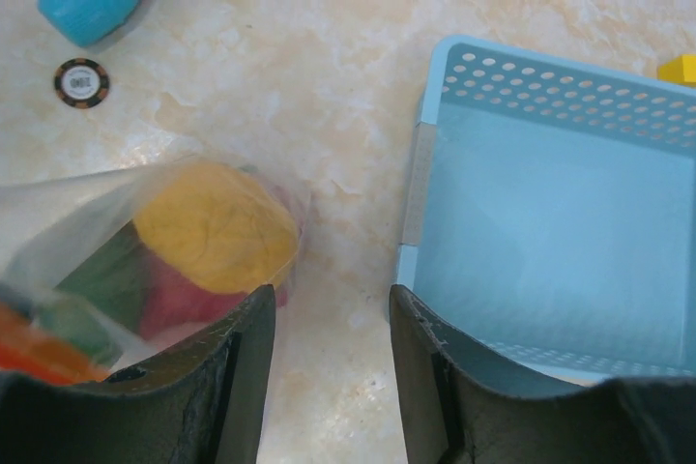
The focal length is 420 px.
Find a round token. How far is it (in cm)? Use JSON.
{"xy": [82, 79], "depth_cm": 32.0}
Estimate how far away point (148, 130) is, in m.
0.33
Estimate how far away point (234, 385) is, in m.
0.09
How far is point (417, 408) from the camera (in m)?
0.10
